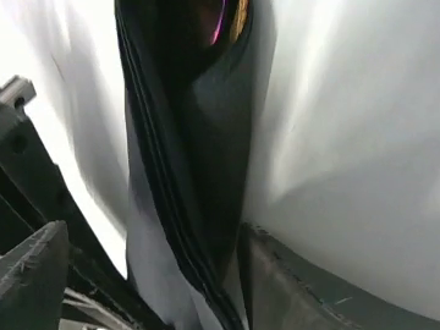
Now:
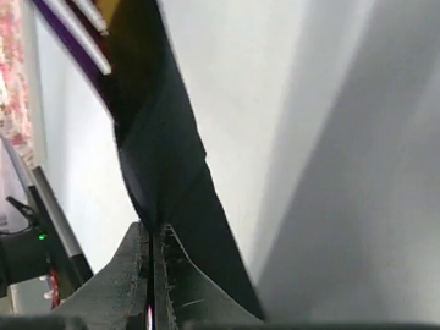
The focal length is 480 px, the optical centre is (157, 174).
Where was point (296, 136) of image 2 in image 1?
hidden
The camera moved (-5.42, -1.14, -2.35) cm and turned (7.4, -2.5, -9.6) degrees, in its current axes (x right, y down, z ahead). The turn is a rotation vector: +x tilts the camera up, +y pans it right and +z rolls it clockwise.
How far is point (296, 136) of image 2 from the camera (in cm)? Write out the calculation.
Match in image 1: hidden, so can't triangulate
Estimated depth ~ 19.9 cm
